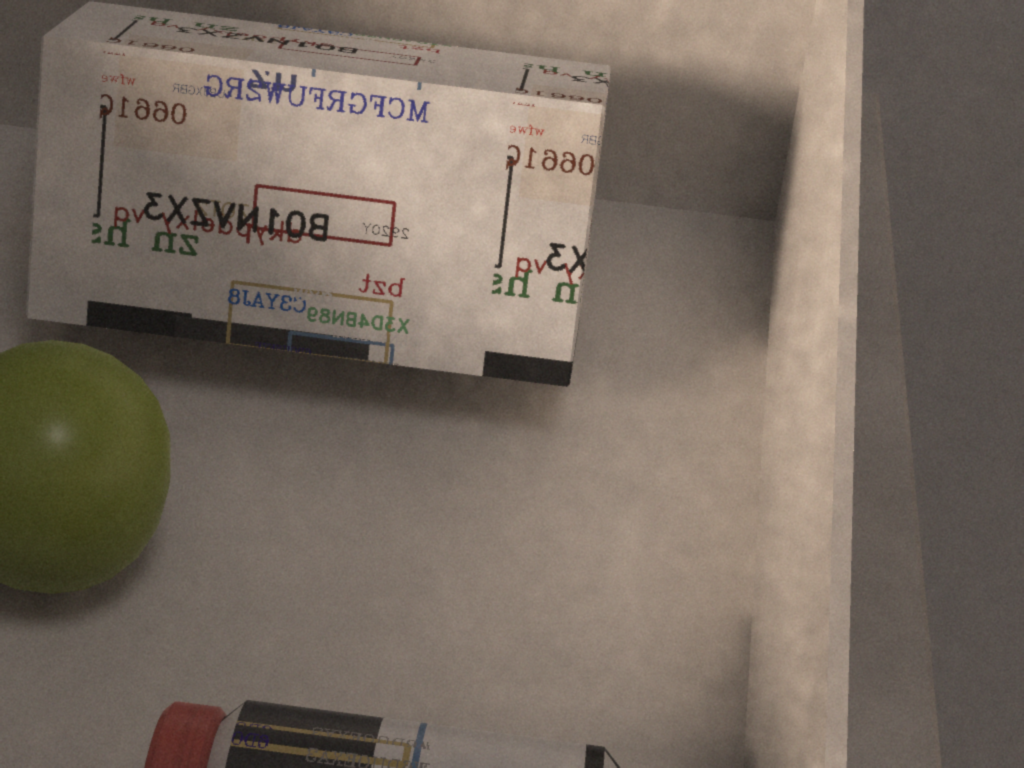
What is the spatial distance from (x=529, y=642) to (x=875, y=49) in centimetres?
130.2

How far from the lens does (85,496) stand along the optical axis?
71.1 cm

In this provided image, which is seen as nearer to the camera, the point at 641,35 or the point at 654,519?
the point at 654,519

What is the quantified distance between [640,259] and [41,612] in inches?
9.57

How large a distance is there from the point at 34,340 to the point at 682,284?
21.2 cm

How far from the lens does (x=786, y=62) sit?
2.789 ft

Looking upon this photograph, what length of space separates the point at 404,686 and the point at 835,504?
0.673 feet

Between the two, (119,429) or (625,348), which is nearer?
(119,429)

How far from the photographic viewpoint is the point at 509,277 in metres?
0.784

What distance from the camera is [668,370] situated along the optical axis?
33.09 inches

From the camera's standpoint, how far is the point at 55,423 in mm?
710

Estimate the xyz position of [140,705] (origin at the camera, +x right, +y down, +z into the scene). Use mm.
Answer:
(-103, 89, 729)

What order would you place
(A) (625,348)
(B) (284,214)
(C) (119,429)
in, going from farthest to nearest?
(A) (625,348), (B) (284,214), (C) (119,429)

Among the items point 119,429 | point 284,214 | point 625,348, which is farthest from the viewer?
point 625,348

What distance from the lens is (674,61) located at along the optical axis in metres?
0.855

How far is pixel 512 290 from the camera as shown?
2.575ft

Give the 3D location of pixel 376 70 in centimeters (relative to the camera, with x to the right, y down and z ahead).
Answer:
(-4.0, -9.3, 77.7)

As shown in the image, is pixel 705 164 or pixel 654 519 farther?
pixel 705 164

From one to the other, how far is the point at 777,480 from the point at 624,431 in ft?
0.299

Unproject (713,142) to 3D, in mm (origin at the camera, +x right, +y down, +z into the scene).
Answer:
(67, -81, 876)

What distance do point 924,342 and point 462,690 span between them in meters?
1.062

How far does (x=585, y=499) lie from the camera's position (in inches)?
31.39

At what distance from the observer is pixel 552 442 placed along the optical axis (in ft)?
2.670
